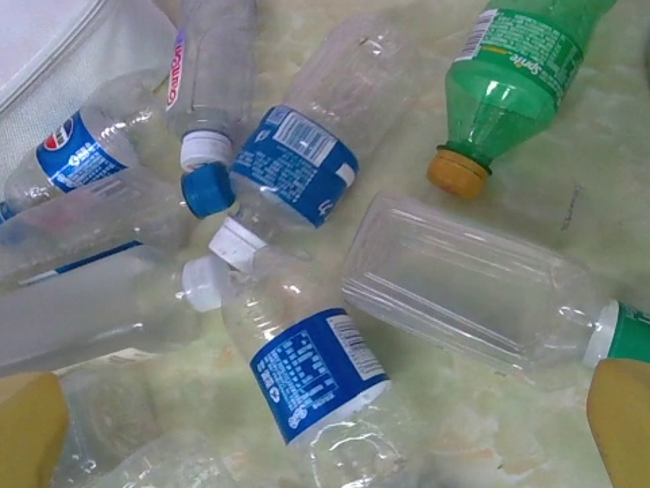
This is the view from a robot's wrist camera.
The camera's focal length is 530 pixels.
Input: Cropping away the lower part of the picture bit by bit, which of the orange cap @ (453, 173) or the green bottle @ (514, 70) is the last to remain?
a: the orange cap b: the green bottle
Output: b: the green bottle
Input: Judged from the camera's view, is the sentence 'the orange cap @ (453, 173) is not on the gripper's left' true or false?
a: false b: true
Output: b: true
